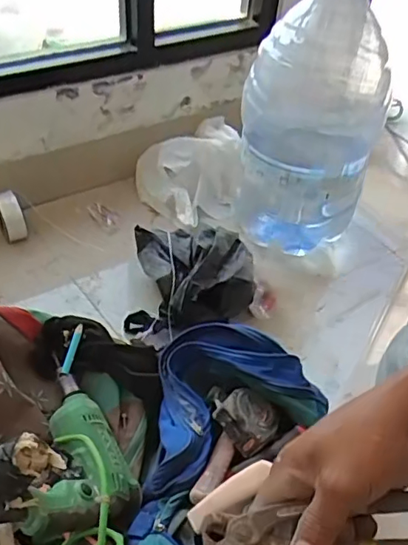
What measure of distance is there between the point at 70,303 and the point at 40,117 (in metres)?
0.353

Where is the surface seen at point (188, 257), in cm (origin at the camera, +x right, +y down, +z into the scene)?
(-2.7, -1.4, 93.6)

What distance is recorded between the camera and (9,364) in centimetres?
68.1

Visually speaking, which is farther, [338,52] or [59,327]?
[338,52]

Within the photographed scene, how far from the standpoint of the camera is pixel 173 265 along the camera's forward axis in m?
0.930

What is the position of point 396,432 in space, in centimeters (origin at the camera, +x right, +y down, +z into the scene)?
(11.5, 9.6, 31.1)

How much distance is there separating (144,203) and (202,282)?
37.9cm

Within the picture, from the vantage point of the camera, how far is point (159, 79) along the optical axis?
3.993ft

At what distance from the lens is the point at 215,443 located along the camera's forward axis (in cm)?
67.0

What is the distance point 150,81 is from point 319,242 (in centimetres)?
46.5

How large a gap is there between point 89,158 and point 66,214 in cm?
12.6

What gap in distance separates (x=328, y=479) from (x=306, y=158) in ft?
2.720

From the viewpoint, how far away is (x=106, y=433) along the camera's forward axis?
61.9cm

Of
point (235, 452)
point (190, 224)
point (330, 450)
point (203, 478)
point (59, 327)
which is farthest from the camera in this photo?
point (190, 224)

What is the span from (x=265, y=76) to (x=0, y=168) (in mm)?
501

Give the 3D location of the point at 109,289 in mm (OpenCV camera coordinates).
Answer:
(-174, 40, 1006)

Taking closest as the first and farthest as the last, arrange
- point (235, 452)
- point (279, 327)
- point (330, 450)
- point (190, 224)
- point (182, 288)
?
point (330, 450)
point (235, 452)
point (182, 288)
point (279, 327)
point (190, 224)

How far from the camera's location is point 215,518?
1.077ft

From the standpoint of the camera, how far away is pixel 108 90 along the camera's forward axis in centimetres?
113.7

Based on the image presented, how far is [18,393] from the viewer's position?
63.5 cm

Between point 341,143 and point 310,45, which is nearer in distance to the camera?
point 310,45

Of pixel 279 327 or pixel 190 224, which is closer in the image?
pixel 279 327

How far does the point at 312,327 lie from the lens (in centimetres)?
95.7
